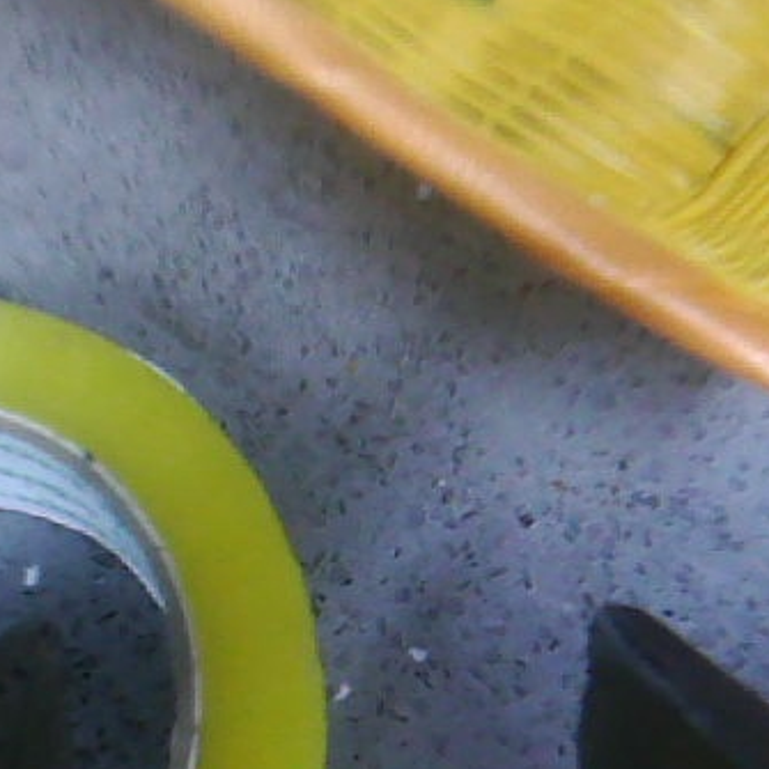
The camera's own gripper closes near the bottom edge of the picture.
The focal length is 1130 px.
Question: Check the distance from my fingertips to the yellow basket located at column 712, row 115. Answer in centimetres. Format: JSON
Answer: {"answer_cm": 14.5}

